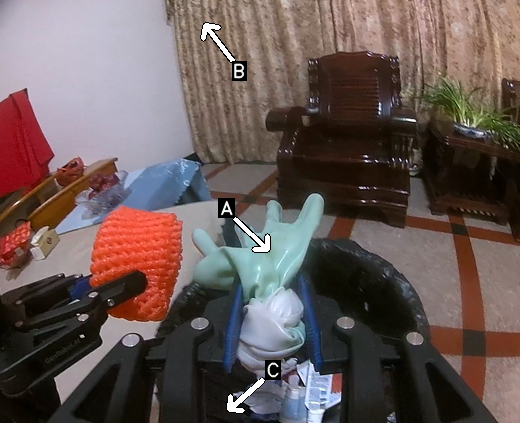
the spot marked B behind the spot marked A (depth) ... 1699 millimeters
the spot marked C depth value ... 232 millimeters
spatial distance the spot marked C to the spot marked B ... 2805 millimeters
